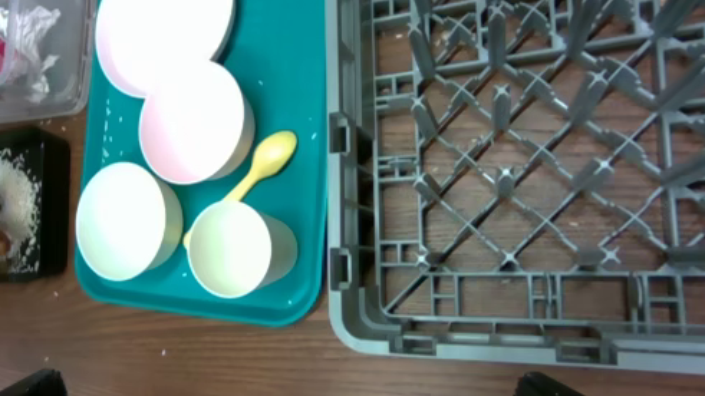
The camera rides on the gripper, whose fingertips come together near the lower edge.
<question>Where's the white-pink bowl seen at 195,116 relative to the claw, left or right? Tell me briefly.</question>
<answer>Should be left.</answer>
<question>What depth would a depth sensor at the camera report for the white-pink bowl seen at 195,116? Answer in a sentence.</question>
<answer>It's roughly 481 millimeters from the lens.</answer>
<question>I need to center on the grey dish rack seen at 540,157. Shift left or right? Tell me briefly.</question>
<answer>Going by the photo, right.</answer>
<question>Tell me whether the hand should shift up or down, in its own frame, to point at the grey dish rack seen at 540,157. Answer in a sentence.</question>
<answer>It's down.</answer>
